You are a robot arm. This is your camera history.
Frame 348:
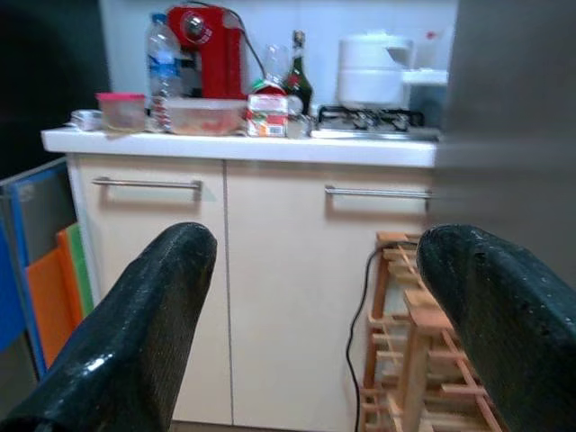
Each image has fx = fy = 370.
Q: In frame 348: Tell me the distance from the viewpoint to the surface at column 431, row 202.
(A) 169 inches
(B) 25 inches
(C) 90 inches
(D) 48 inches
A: B
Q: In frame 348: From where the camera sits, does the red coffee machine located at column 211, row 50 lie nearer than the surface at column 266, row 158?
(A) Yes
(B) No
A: B
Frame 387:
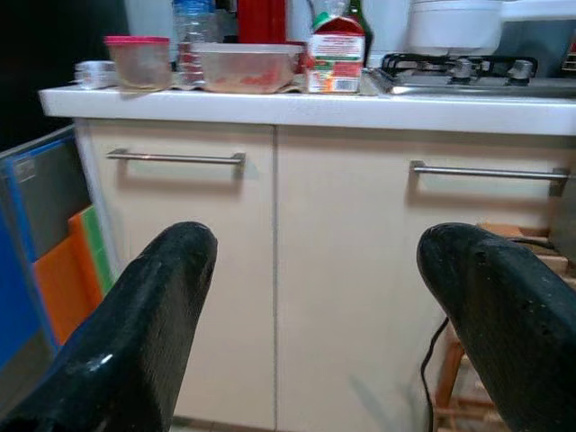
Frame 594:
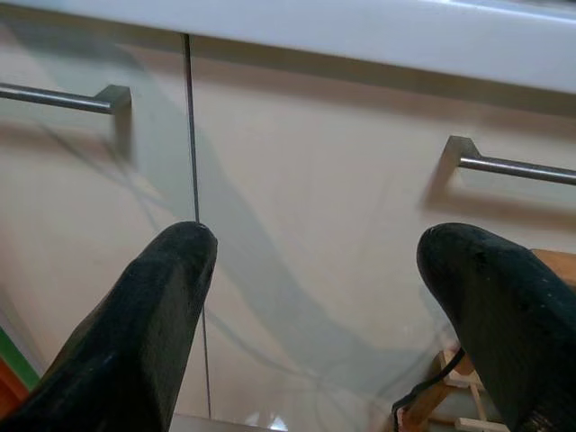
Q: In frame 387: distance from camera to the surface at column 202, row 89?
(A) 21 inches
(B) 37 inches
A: A
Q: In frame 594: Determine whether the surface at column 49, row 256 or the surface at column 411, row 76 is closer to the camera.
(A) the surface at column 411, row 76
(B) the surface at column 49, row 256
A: A
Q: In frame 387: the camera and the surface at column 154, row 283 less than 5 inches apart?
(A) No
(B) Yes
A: B
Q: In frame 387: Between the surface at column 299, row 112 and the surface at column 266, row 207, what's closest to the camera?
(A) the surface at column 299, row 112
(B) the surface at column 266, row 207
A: A
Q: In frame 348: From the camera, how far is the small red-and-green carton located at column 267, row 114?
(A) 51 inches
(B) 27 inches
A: B
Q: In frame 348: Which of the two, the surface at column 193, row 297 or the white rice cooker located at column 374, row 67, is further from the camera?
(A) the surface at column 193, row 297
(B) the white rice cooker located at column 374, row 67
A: B
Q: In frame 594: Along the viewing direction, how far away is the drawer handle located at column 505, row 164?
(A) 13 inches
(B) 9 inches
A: B
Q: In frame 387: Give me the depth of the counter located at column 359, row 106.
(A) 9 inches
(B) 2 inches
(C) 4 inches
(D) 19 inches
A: D
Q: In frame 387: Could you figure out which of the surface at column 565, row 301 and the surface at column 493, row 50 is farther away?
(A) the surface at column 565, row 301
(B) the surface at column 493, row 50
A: B
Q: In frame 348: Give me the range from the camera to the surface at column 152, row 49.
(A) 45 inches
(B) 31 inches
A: B
